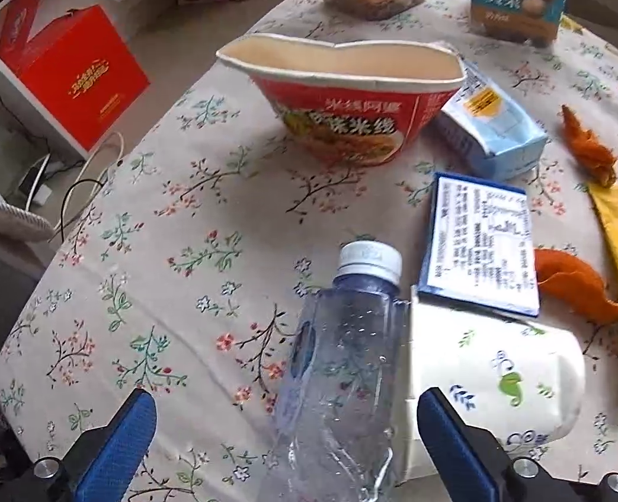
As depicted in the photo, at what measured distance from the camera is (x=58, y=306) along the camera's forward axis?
9.46 inches

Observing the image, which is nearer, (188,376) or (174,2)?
(188,376)

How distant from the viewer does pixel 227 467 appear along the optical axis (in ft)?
0.555

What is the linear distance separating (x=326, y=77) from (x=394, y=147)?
0.238ft

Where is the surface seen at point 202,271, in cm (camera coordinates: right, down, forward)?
(-6.8, 1.2, 22.7)

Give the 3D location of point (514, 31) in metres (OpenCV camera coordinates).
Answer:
(0.200, -0.222, 0.268)

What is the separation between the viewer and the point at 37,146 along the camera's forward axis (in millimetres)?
818

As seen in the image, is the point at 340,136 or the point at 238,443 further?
the point at 340,136

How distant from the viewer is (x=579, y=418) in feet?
0.473

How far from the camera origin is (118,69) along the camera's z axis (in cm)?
73.2

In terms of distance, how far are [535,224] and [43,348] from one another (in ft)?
1.202

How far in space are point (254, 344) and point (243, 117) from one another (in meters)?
0.187

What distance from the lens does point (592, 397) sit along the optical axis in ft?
0.483

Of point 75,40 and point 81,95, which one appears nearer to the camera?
point 75,40

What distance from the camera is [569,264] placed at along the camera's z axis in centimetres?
16.6

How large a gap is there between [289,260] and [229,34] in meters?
0.924

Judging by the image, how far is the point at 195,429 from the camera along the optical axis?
0.595ft

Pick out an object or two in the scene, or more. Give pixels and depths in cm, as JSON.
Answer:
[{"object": "floral table", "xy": [182, 289], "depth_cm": 22.4}]
